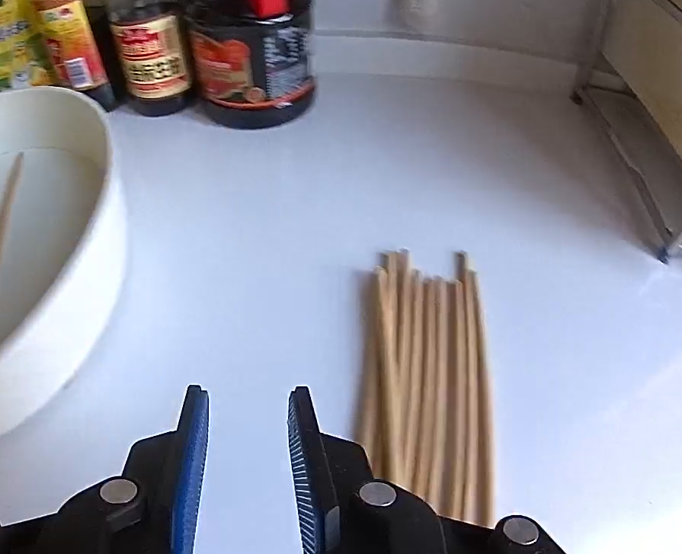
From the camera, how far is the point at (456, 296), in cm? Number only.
28.4
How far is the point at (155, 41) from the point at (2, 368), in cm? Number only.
28.0
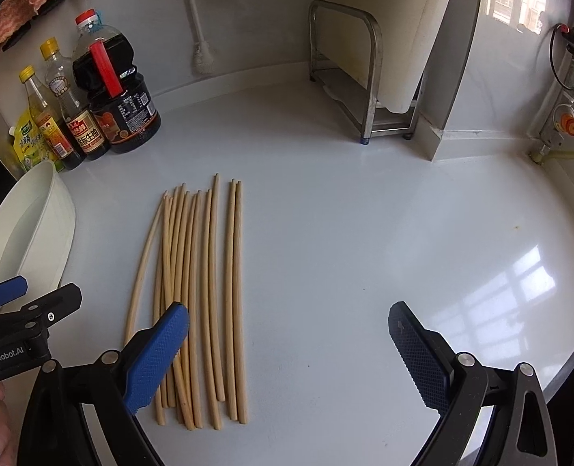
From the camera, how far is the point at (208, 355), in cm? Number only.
17.4
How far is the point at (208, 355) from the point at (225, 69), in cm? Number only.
43.4
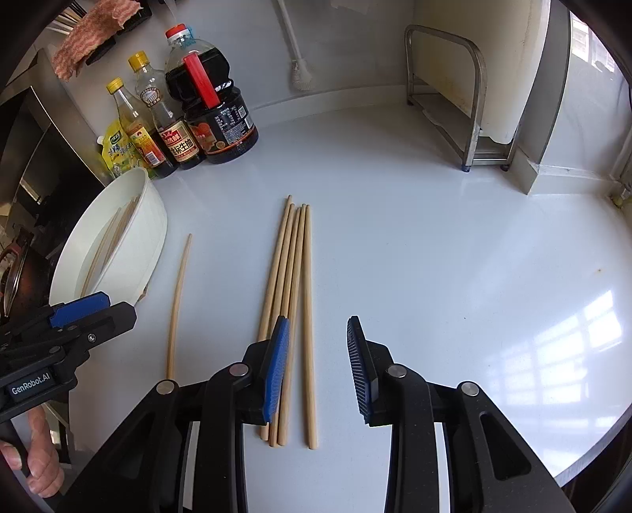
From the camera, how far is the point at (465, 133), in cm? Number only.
25.2
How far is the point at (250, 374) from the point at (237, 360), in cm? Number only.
13.8
